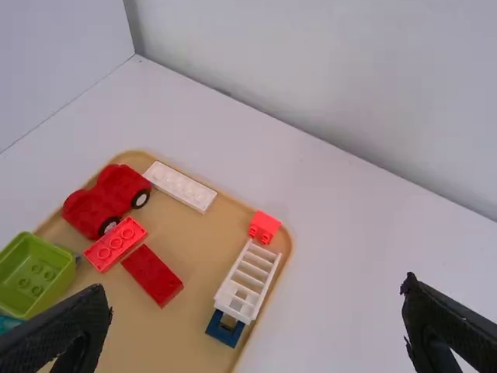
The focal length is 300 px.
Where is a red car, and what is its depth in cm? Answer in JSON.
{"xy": [107, 199], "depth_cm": 35.4}
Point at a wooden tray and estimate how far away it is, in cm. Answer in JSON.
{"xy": [286, 242], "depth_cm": 37.8}
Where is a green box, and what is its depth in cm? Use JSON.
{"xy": [33, 273], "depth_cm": 30.7}
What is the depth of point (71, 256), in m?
0.296
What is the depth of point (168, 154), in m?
0.436
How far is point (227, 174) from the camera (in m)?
0.429
